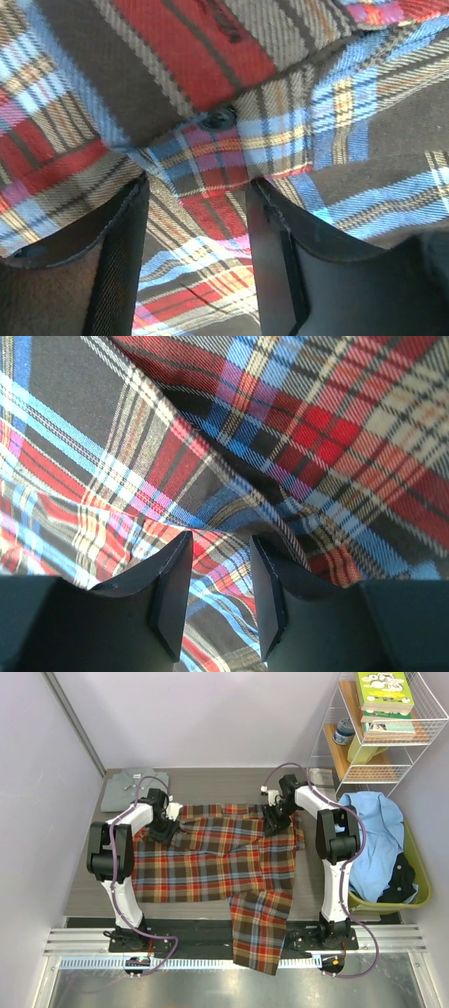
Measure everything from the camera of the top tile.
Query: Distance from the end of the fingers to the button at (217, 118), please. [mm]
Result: 39
